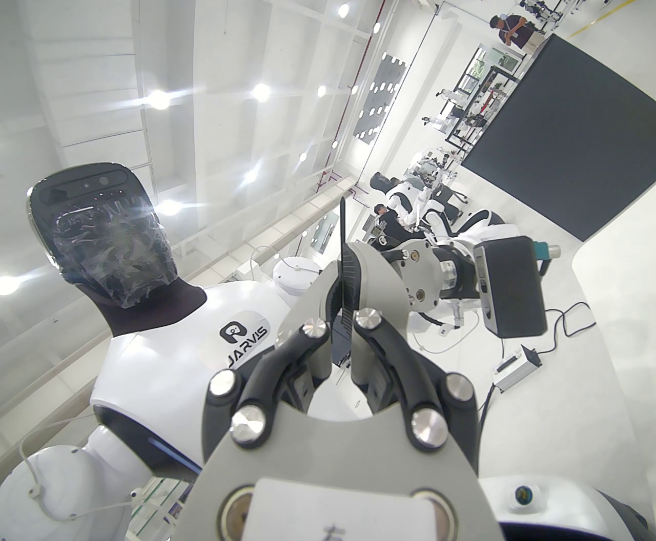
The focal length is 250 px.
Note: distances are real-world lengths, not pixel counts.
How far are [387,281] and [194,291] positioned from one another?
0.415 m

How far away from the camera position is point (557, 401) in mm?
1021

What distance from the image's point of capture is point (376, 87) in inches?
235.71

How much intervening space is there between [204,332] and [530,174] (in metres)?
1.674

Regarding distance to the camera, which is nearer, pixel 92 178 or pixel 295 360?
pixel 295 360

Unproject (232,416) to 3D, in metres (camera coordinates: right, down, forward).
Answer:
(-0.028, 0.042, 0.061)

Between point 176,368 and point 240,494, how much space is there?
335 millimetres

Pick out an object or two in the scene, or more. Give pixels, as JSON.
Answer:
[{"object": "black zip tie", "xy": [343, 222]}]

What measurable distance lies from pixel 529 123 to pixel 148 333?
5.715 ft

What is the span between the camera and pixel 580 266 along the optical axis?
50.1 centimetres

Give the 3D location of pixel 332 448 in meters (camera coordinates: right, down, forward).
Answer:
(-0.002, 0.047, 0.058)

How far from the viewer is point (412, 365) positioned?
0.075 metres

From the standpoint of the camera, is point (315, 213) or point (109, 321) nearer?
point (109, 321)

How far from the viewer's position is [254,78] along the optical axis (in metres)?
3.469

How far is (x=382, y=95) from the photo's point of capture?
6.020 m

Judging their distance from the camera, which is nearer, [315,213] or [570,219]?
[570,219]

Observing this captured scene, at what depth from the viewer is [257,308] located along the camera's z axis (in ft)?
1.329

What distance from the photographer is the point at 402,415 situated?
0.214 ft
